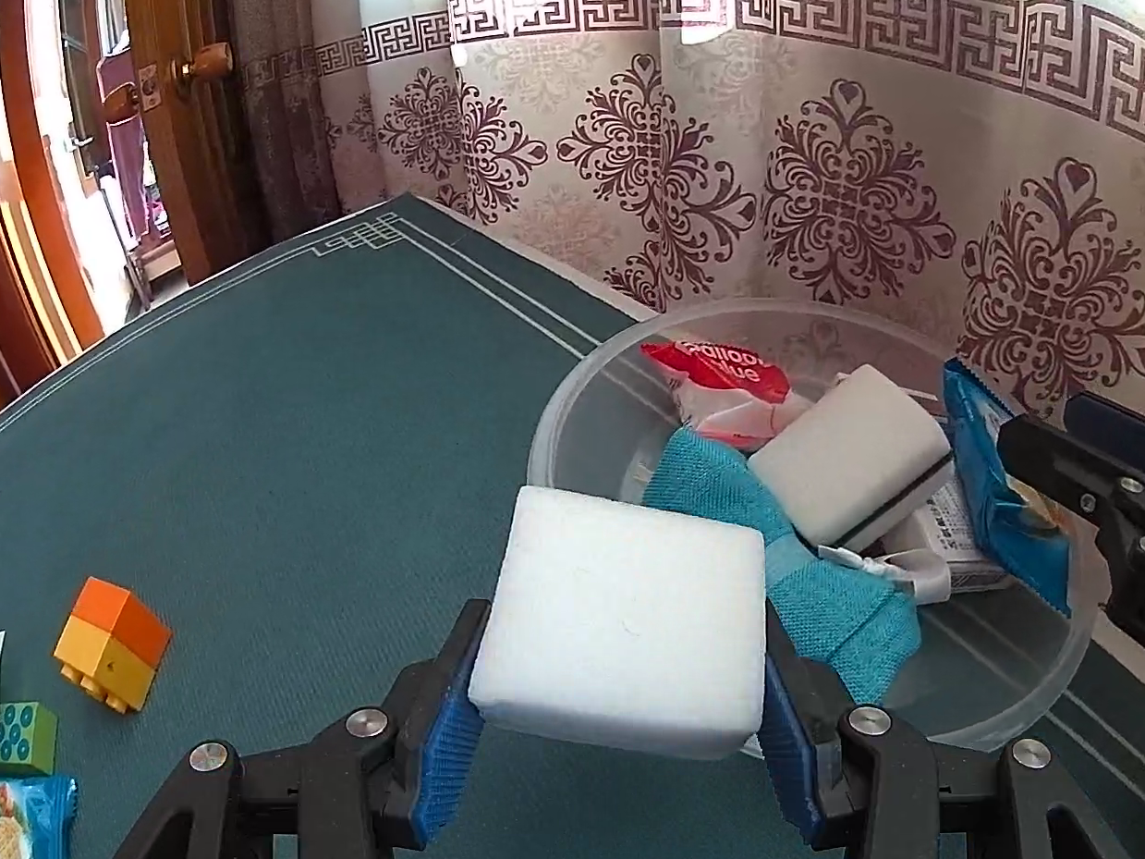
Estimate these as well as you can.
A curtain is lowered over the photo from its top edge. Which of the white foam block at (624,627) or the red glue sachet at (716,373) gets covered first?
the red glue sachet
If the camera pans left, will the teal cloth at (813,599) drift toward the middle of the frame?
no
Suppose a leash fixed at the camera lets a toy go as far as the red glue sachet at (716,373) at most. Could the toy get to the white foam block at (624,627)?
yes
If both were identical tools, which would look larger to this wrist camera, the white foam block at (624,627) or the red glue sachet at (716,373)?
the white foam block
